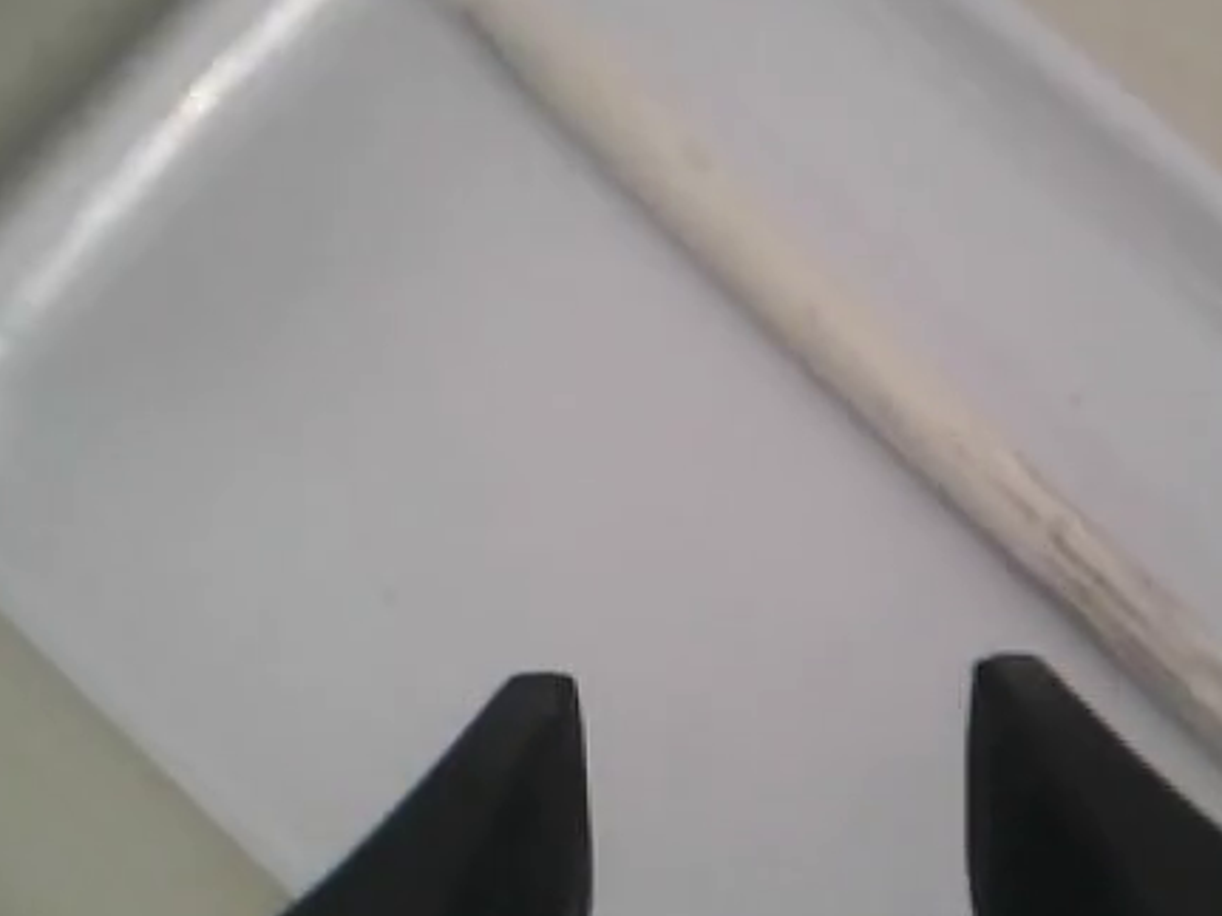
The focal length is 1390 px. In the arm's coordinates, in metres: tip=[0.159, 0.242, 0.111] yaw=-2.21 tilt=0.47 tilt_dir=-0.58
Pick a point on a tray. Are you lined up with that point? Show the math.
Tray: pixel (318, 409)
Where the gripper would land: (767, 651)
Gap right in the image ~ -0.083 m
Gap up in the image ~ 0.041 m
Image right, in the arm's axes = (cos(yaw), sin(yaw)) = (cos(-2.21), sin(-2.21)) = (-0.597, -0.803)
Image up, in the arm's axes = (-sin(yaw), cos(yaw)) = (0.803, -0.597)
Move = gap right * image right + gap up * image up = -0.083 * (-0.597, -0.803) + 0.041 * (0.803, -0.597) = (0.082, 0.042) m
Goal = tip + move = (0.159, 0.242) + (0.082, 0.042) = (0.241, 0.284) m
Distance to move = sqrt(0.082**2 + 0.042**2) = 0.092 m
Lined up (within 0.02 m)? 0.092 >= 0.02, so no
